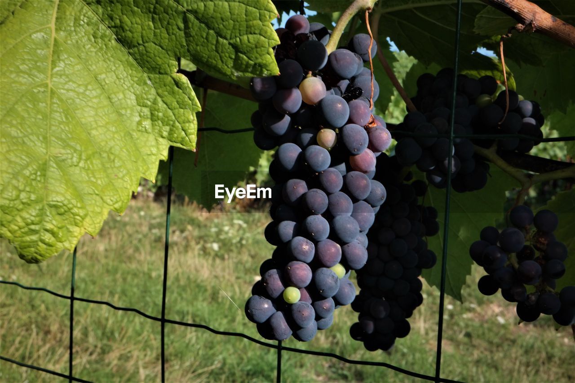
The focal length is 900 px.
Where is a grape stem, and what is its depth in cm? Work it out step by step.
Location: (386, 63)
Edge pixels: (373, 12), (409, 111)
Apparent size = sqrt((409 - 373)**2 + (111 - 12)**2) = 105 px
Physical size ~ 7.3 cm
Distance from the camera = focal length * physical size / apparent size = 900 * 7.3 / 105 = 62.6 cm
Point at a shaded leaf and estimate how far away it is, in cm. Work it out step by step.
Location: (215, 152)
Edge pixels: (188, 197), (248, 102)
Apparent size = sqrt((248 - 188)**2 + (197 - 102)**2) = 112 px
Physical size ~ 9.1 cm
Distance from the camera = focal length * physical size / apparent size = 900 * 9.1 / 112 = 73.1 cm
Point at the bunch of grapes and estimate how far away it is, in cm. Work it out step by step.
Location: (314, 178)
Edge pixels: (303, 339), (326, 28)
Apparent size = sqrt((326 - 303)**2 + (339 - 28)**2) = 312 px
Physical size ~ 18.2 cm
Distance from the camera = focal length * physical size / apparent size = 900 * 18.2 / 312 = 52.5 cm
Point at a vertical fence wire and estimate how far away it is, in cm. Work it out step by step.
Location: (165, 256)
Edge pixels: (162, 380), (170, 146)
Apparent size = sqrt((170 - 162)**2 + (380 - 146)**2) = 234 px
Physical size ~ 17.4 cm
Distance from the camera = focal length * physical size / apparent size = 900 * 17.4 / 234 = 66.9 cm
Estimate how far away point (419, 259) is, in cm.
60.7
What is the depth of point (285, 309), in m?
0.52
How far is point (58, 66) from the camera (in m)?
0.51
